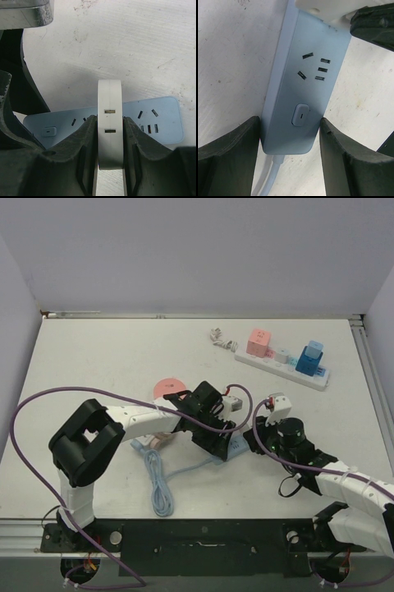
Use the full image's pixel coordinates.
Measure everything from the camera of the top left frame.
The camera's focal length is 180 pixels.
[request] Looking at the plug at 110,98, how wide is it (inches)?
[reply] 0.7 inches
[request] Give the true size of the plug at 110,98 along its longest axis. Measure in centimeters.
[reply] 6.2 centimeters
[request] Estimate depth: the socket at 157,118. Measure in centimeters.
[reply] 18.4 centimeters
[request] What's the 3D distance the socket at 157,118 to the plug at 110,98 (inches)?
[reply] 3.2 inches
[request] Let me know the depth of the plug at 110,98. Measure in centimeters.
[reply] 12.2 centimeters
